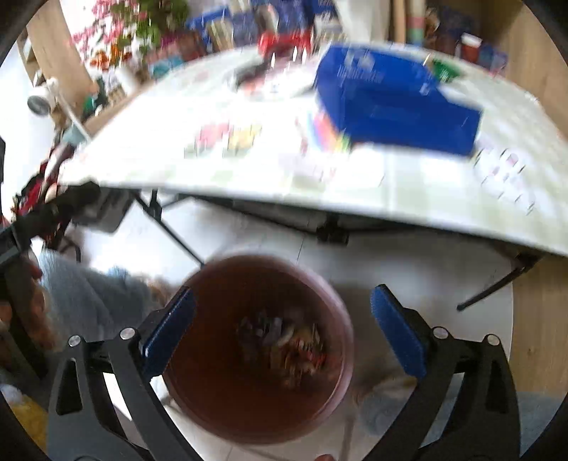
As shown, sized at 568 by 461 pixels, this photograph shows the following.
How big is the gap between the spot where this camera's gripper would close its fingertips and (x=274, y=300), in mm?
288

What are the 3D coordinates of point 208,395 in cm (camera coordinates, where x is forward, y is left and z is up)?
(24.6, 11.6, -25.9)

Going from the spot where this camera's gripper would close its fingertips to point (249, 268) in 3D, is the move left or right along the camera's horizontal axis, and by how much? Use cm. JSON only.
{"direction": "left", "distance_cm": 5.1}

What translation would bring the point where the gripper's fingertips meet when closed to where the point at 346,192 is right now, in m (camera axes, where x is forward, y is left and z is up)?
(-0.003, -0.036, 0.057)

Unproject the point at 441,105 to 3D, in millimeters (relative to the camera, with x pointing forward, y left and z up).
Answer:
(102, -107, 83)

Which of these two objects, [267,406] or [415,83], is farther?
[267,406]

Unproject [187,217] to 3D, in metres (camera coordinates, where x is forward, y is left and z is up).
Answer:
(0.826, 0.393, 0.041)

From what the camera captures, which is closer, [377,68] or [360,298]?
[377,68]

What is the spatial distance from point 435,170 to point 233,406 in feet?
1.285

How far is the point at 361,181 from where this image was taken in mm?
129

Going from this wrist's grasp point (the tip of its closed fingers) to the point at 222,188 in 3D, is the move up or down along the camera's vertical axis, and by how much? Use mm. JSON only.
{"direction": "up", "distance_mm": 64}

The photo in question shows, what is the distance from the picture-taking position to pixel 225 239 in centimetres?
73.5

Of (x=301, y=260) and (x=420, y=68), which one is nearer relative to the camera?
(x=420, y=68)

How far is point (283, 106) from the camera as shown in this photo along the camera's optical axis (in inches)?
7.84

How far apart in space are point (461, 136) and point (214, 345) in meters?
0.457

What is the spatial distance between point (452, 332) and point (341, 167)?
2.035ft

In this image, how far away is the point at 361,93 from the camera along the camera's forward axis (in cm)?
11.3

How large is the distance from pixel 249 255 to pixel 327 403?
0.712 feet

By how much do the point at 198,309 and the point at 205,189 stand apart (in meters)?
0.242

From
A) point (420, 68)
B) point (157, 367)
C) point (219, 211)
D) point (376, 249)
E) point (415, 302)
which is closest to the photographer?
point (157, 367)

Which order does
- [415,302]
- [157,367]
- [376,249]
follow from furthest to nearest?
[376,249] > [415,302] > [157,367]

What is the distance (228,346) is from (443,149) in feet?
1.492

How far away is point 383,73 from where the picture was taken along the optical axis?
16.8cm

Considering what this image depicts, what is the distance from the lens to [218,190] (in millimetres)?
148

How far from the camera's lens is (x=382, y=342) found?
474 millimetres

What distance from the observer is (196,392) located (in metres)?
0.234

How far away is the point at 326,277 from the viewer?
23.71 inches
